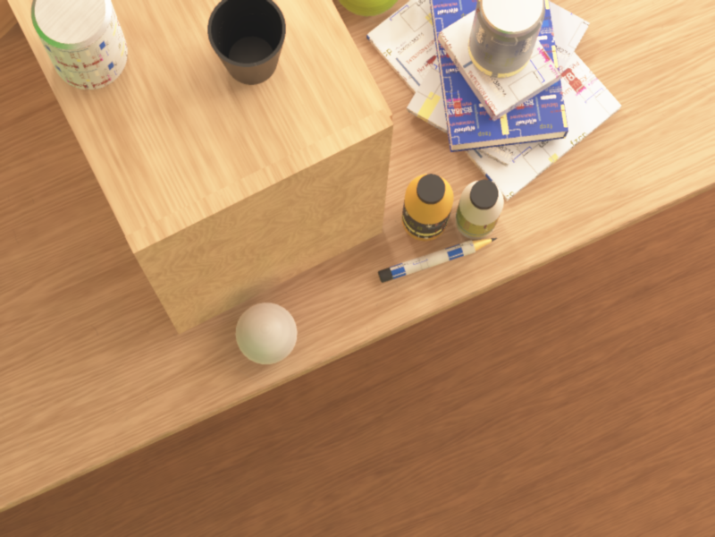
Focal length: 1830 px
The spot at pixel x=151, y=293 appears at a camera distance of 7 ft.
From where the picture was taken, the spot at pixel x=258, y=146 is about 5 ft away.
